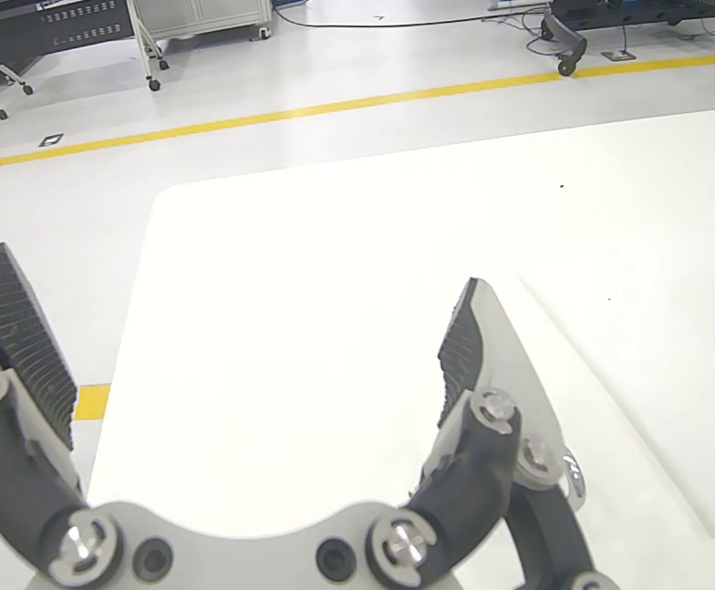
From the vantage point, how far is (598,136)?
512 millimetres

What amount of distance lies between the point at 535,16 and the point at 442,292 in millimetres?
3097

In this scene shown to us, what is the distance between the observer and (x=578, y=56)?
6.836 feet

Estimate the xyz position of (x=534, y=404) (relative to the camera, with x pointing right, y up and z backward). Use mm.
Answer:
(36, -22, -101)

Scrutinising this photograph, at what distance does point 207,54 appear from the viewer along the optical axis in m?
2.76

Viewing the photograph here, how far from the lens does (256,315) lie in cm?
35.3

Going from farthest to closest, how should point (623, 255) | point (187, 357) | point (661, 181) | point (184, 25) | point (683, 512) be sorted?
1. point (184, 25)
2. point (661, 181)
3. point (623, 255)
4. point (187, 357)
5. point (683, 512)

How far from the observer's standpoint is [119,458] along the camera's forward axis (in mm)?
277

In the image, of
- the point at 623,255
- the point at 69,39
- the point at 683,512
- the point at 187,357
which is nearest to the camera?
the point at 683,512

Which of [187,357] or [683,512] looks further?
[187,357]

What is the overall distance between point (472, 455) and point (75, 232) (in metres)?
1.91

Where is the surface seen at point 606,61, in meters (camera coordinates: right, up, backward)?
(1.214, 1.136, -2.278)

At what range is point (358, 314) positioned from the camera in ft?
1.17

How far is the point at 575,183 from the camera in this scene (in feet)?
1.50

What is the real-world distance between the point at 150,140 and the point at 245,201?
76.66 inches

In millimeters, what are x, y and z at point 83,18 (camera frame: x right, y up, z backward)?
(-1677, 1738, -2271)

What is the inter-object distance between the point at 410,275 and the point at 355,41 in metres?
2.82

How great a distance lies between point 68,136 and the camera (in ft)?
6.95

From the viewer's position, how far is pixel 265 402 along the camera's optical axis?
307 millimetres

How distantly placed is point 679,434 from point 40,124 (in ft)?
10.05

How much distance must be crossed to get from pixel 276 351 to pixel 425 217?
0.636 feet

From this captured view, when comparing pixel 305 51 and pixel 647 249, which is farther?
pixel 305 51

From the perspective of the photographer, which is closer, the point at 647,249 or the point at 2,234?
the point at 647,249
